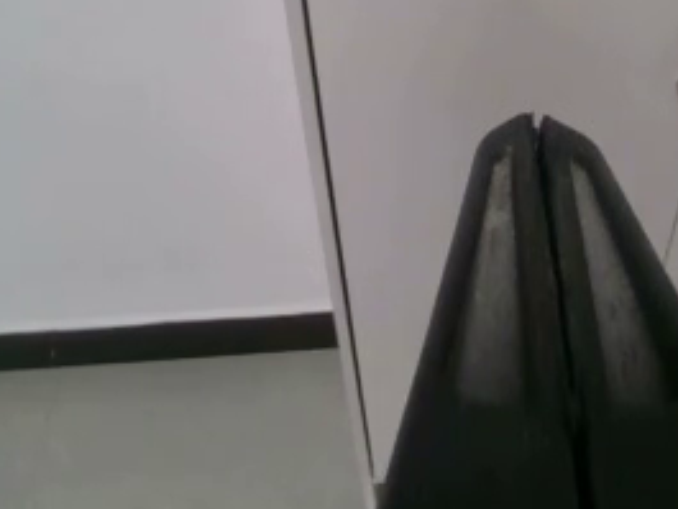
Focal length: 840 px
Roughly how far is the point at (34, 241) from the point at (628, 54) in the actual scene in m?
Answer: 0.833 meters or so.
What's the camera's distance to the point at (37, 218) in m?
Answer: Maybe 1.096 meters.
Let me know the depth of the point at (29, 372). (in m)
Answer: The point at (29, 372) sits about 1.306 meters away.
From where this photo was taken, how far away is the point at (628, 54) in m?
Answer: Roughly 0.535 meters.
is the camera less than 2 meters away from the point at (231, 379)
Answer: Yep
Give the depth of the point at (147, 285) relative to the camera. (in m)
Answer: It's about 1.194 meters away.
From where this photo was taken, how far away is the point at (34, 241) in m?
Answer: Close to 1.128 meters.
